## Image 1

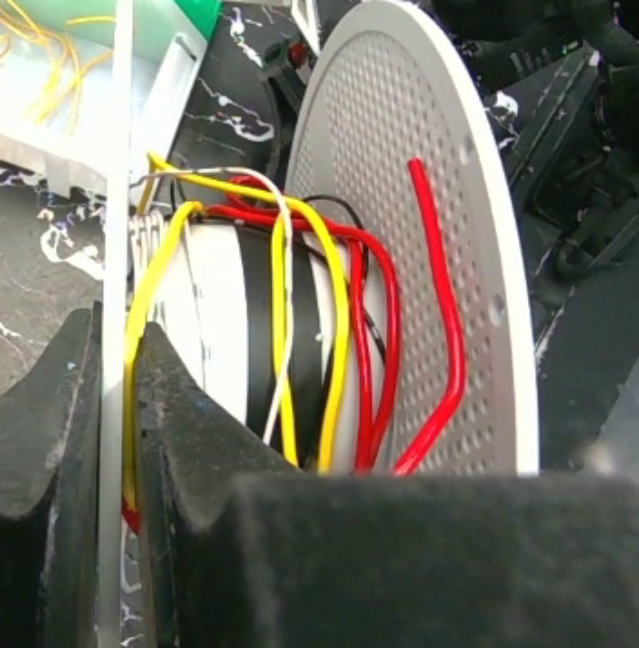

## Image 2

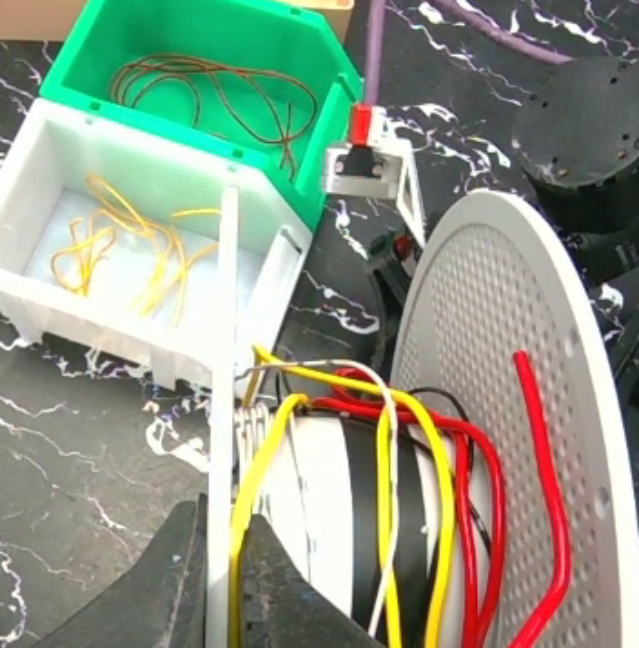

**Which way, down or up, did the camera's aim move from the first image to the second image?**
Up.

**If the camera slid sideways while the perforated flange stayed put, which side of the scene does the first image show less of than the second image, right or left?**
Left.

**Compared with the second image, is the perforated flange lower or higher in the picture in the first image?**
Higher.

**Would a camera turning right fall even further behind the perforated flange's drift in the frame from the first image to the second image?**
No.

